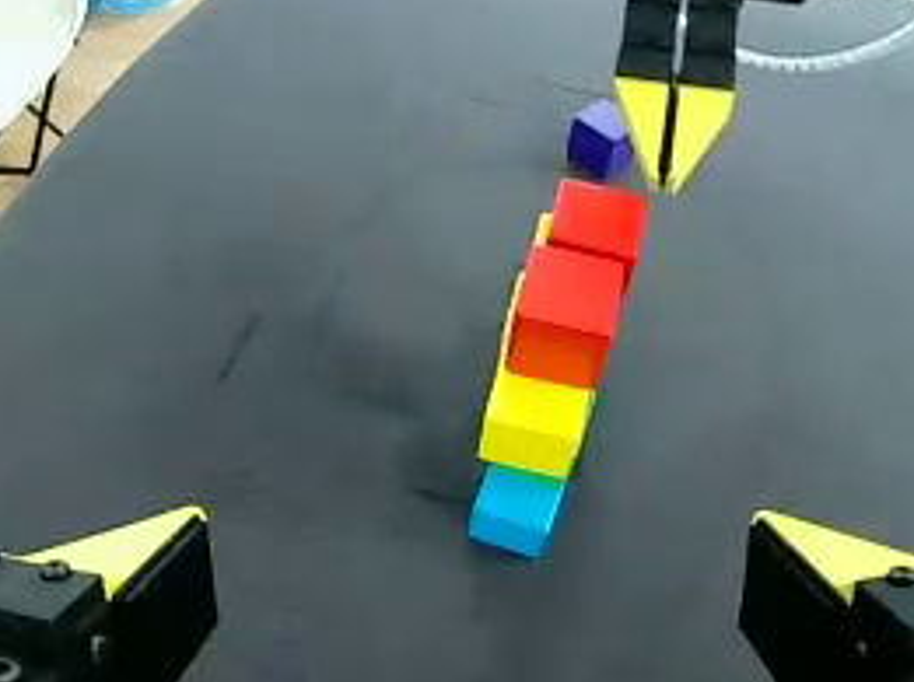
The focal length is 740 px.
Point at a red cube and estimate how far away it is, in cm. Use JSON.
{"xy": [569, 292], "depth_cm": 22.3}
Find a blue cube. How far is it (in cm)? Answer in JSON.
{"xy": [516, 508], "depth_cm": 26.4}
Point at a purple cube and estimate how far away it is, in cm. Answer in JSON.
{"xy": [600, 148], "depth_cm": 42.6}
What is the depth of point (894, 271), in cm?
41.0
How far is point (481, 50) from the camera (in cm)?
52.4
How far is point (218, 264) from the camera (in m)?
0.368
